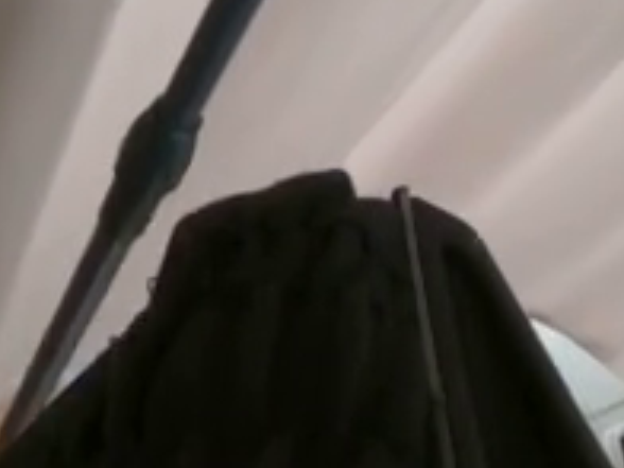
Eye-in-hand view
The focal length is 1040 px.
Which is further into the scene, the surface at x=163, y=4 or the surface at x=135, y=198?
the surface at x=163, y=4

What's farther from the viewpoint: the surface at x=23, y=179 or the surface at x=609, y=342?
the surface at x=609, y=342

So how far away from us is the surface at x=30, y=230 in this picture?
roughly 0.85 metres

What distance is there between the surface at x=163, y=4 and the surface at x=30, y=230?
roughly 0.29 metres

Give me the range from the camera to the surface at x=49, y=198.
roughly 0.81 metres

Quick check: how far is the surface at x=135, y=198 from the surface at x=23, y=179?
roughly 0.37 metres

Estimate the camera's range to the surface at x=272, y=109.
roughly 0.80 metres

